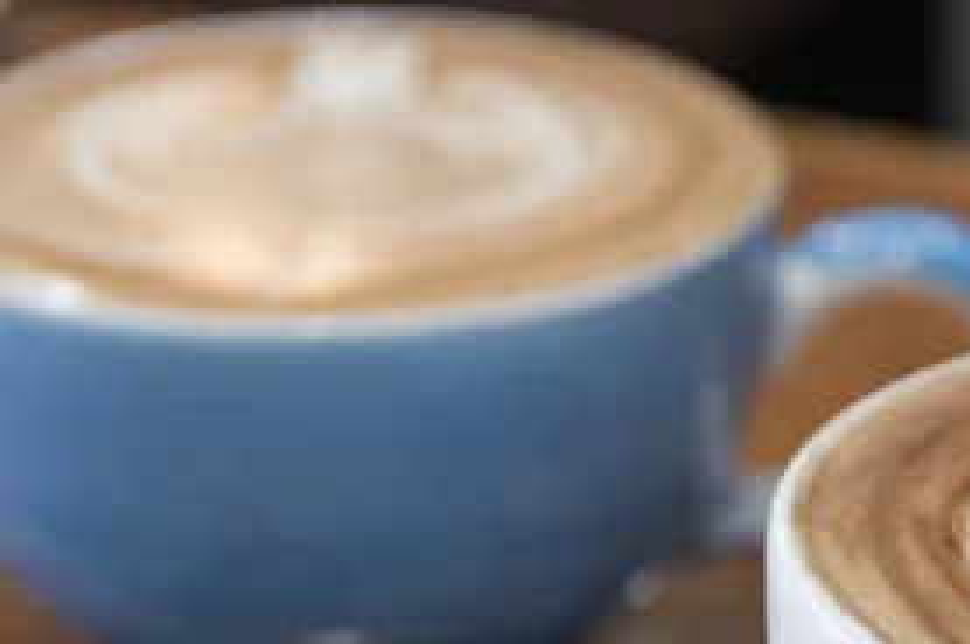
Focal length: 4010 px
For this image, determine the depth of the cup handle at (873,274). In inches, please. 18.9
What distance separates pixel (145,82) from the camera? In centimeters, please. 48.3
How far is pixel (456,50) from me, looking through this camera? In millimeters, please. 501
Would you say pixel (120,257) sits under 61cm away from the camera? Yes
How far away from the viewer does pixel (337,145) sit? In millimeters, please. 467
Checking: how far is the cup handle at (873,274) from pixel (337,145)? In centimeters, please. 6.5
